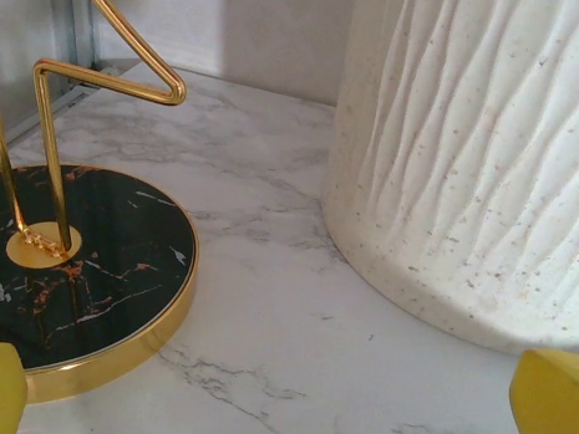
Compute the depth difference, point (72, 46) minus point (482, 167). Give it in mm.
295 millimeters
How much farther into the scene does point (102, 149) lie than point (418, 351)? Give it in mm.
104 millimeters
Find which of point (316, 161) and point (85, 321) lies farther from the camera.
point (316, 161)
